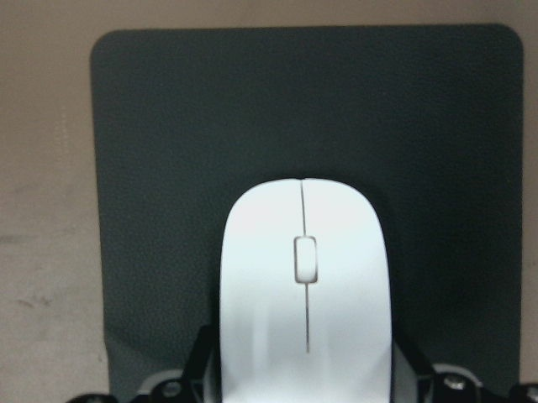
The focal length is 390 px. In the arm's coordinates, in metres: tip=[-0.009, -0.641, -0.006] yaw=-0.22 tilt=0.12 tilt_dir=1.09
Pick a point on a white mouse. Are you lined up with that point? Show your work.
White mouse: pixel (304, 295)
Where the gripper would land: (299, 342)
Error right in the picture ~ 0.000 m
Error up in the picture ~ 0.027 m
Picture right, in the arm's axes = (cos(yaw), sin(yaw)) = (cos(-0.22), sin(-0.22)) = (0.976, -0.218)
Picture up, in the arm's axes = (-sin(yaw), cos(yaw)) = (0.218, 0.976)
Move = error right * picture right + error up * picture up = 0.000 * (0.976, -0.218) + 0.027 * (0.218, 0.976) = (0.006, 0.026) m
New position = tip + move = (-0.009, -0.641) + (0.006, 0.026) = (-0.003, -0.615) m
Length of the move = sqrt(0.006**2 + 0.026**2) = 0.027 m
Lined up (within 0.02 m)? 0.027 >= 0.02, so no
